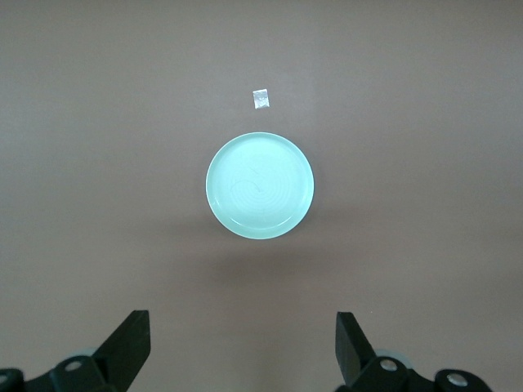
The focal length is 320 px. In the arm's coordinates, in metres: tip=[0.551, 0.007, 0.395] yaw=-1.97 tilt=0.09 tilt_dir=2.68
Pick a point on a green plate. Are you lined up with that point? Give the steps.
Green plate: pixel (260, 180)
Going straight down, the gripper lands at: (259, 194)
Error right in the picture: about 0.001 m
Error up in the picture: about 0.025 m
Picture right, in the arm's axes = (cos(yaw), sin(yaw)) = (cos(-1.97), sin(-1.97)) = (-0.389, -0.921)
Picture up, in the arm's axes = (-sin(yaw), cos(yaw)) = (0.921, -0.389)
Move = error right * picture right + error up * picture up = 0.001 * (-0.389, -0.921) + 0.025 * (0.921, -0.389) = (0.023, -0.011) m
New position = tip + move = (0.551, 0.007) + (0.023, -0.011) = (0.574, -0.004) m
Distance to move = sqrt(0.023^2 + (-0.011)^2) = 0.025 m
Lined up (within 0.02 m)? 0.025 >= 0.02, so no
